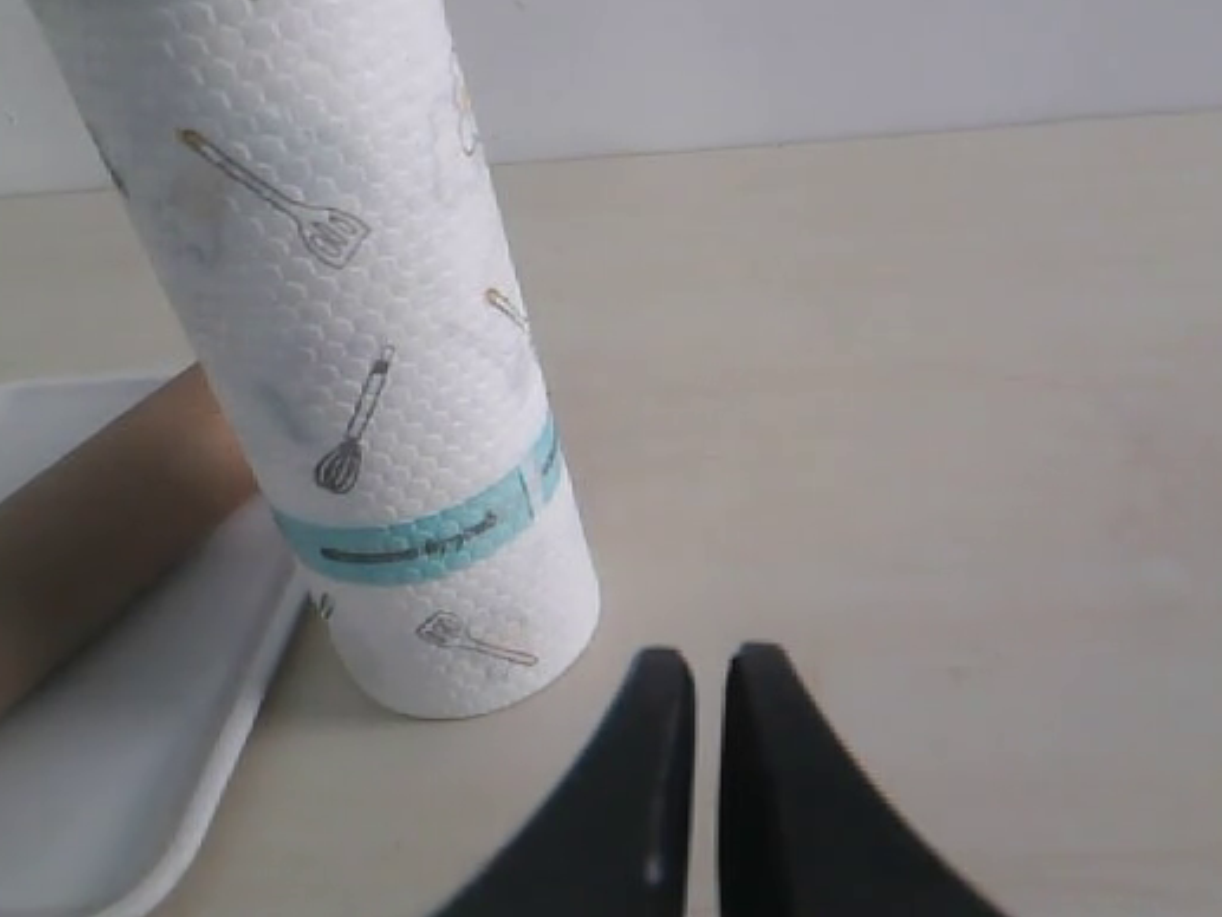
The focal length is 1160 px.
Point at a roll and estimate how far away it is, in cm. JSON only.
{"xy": [343, 291], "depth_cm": 25.8}
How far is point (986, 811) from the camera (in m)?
0.303
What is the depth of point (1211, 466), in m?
0.404
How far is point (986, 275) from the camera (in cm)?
52.6
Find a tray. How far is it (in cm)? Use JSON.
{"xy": [107, 774], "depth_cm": 34.0}
